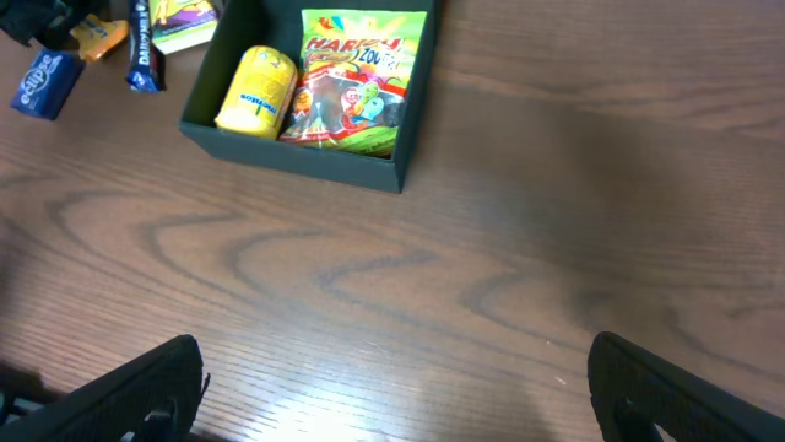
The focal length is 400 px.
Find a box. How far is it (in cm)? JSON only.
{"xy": [260, 22], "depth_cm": 43.5}
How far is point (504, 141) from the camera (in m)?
0.401
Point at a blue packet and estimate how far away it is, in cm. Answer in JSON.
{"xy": [55, 68], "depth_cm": 43.7}
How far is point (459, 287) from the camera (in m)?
0.367
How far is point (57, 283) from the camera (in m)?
0.398
